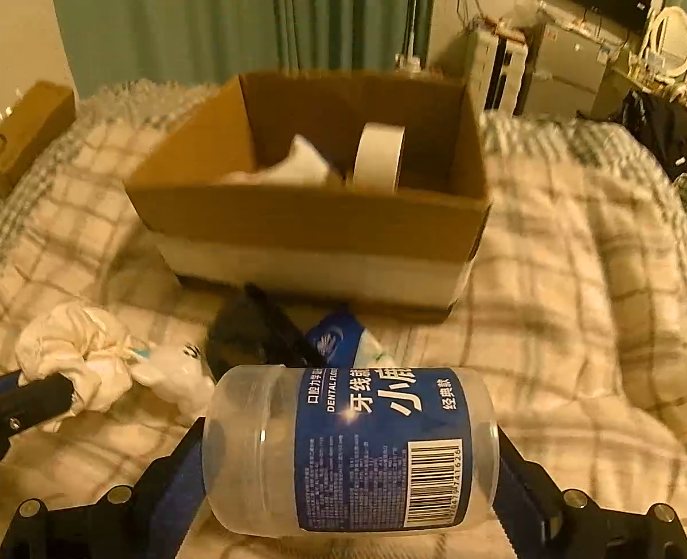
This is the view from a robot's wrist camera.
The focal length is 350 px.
Q1. How far away from the viewer does the blue dental floss label @ (x=354, y=449) sit in mm? No need to be exact. Format: JSON
A1. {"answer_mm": 82}

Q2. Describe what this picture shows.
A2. A gripper holds a clear plastic container with a blue label above a plaid-covered bed, with an open cardboard box and a few small items lying behind it.

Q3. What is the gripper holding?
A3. It is holding a clear plastic container with a blue label.

Q4. I'd like to know the distance between the blue dental floss label @ (x=354, y=449) and point (x=366, y=65). In mm, please. No need to be exact. Format: JSON
A4. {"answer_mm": 2374}

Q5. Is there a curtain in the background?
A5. Yes, a green one.

